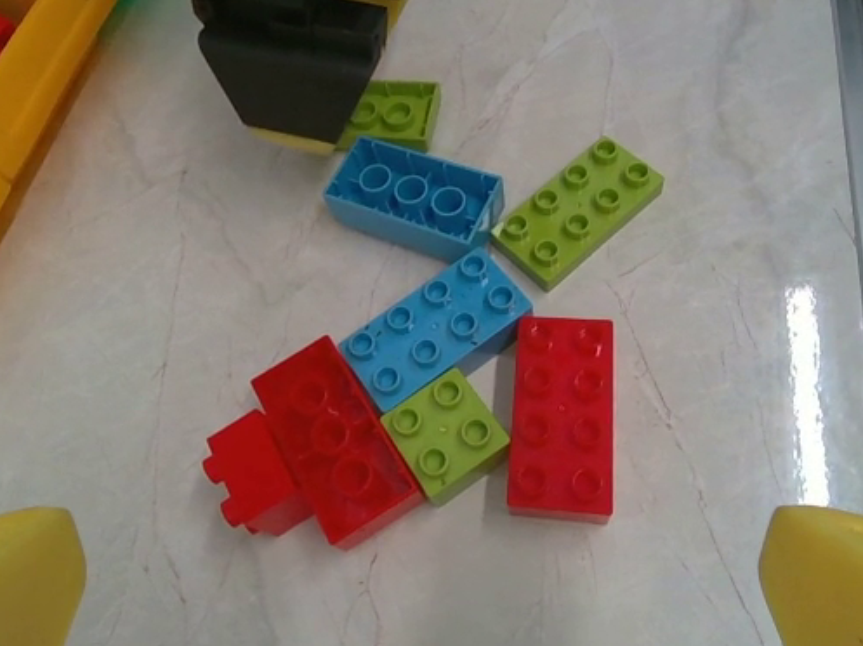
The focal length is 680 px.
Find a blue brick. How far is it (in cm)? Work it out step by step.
Location: (431, 205)
Endpoints: (335, 176), (493, 224)
Apparent size = √((493 − 335)² + (224 − 176)²) = 165 px
Physical size ≈ 6.7 cm
Distance = focal length × physical size ÷ apparent size = 680 × 6.7 ÷ 165 = 27.6 cm
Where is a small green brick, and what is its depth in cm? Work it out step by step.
Location: (605, 188)
Endpoints: (517, 263), (636, 158)
Apparent size = √((636 − 517)² + (263 − 158)²) = 159 px
Physical size ≈ 6.3 cm
Distance = focal length × physical size ÷ apparent size = 680 × 6.3 ÷ 159 = 26.9 cm
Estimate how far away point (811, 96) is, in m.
0.28
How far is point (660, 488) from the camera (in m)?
0.22
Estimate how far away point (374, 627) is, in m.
0.21
